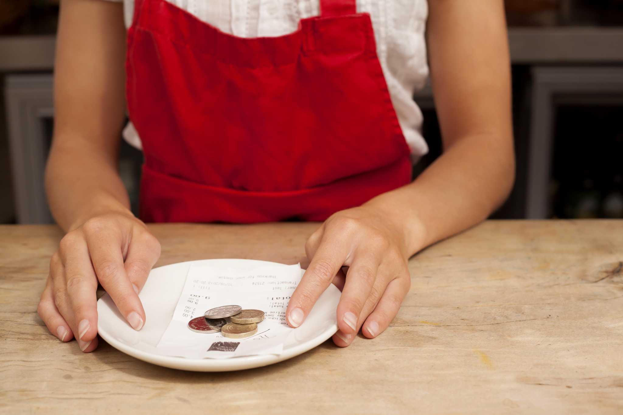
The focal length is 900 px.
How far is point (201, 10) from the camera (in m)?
0.843
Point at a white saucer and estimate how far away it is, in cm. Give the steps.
Location: (164, 308)
Edges: (99, 319), (336, 326)
Size in the image = sqrt((336 - 99)^2 + (326 - 319)^2) = 237 px
Actual size: about 16.1 cm
Distance = focal length * actual size / size in the image = 900 * 16.1 / 237 = 61.1 cm
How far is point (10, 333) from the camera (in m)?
0.633
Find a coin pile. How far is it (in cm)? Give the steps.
Location: (222, 325)
Edges: (188, 323), (263, 318)
Size in the image = sqrt((263 - 188)^2 + (323 - 318)^2) = 75 px
Actual size: about 5.1 cm
Distance = focal length * actual size / size in the image = 900 * 5.1 / 75 = 61.2 cm
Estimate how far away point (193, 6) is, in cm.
84.2
